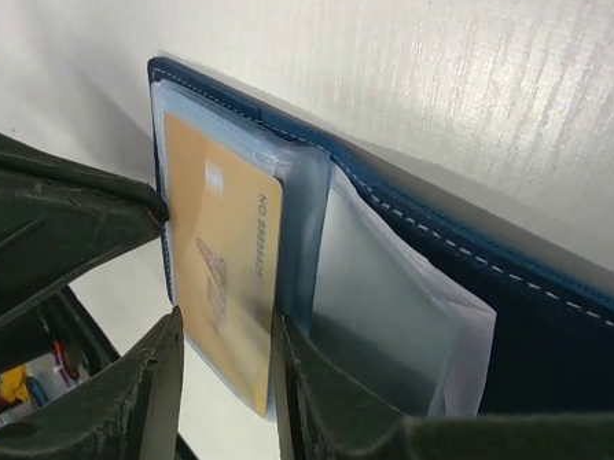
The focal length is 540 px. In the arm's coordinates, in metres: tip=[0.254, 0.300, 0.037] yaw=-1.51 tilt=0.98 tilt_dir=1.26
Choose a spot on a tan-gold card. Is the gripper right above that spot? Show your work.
Tan-gold card: pixel (225, 203)
Spot straight below the gripper: (255, 312)
Offset right in the picture ≈ -0.012 m
Offset up in the picture ≈ 0.030 m
Picture right, in the arm's axes = (cos(yaw), sin(yaw)) = (cos(-1.51), sin(-1.51)) = (0.061, -0.998)
Picture up, in the arm's axes = (-sin(yaw), cos(yaw)) = (0.998, 0.061)
Move = offset right × picture right + offset up × picture up = -0.012 × (0.061, -0.998) + 0.030 × (0.998, 0.061) = (0.029, 0.014) m
Goal = tip + move = (0.254, 0.300) + (0.029, 0.014) = (0.283, 0.314) m
Distance to move = √(0.029² + 0.014²) = 0.032 m
Lined up (within 0.02 m)? 0.032 ≥ 0.02, so no
